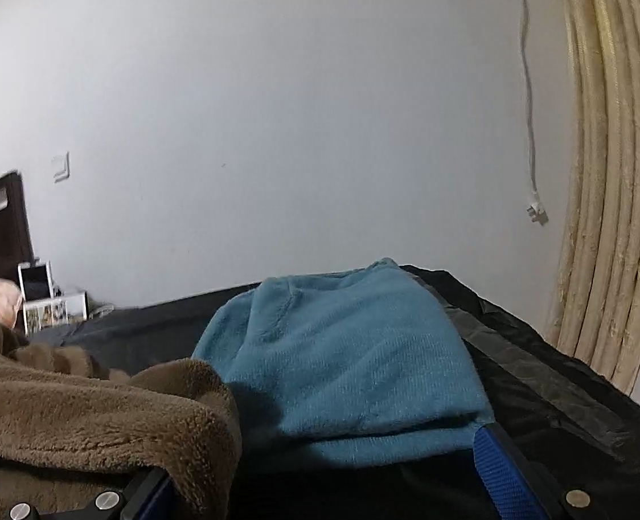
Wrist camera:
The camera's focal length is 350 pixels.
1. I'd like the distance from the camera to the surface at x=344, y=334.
27.4cm.
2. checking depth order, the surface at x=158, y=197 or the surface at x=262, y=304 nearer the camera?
The surface at x=262, y=304.
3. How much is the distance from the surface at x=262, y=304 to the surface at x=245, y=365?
11.4cm.
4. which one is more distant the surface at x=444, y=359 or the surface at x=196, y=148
The surface at x=196, y=148.
